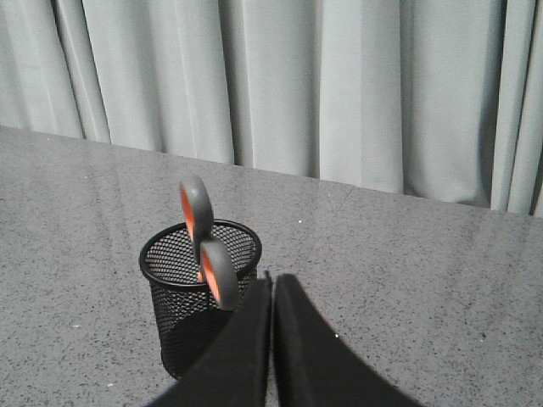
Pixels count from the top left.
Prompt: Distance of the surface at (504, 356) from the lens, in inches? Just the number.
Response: 13.4

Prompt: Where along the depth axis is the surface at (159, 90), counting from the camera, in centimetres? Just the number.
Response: 75.6

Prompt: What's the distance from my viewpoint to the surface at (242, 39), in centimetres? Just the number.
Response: 63.0

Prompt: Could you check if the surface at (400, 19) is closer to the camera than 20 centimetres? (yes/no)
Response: no

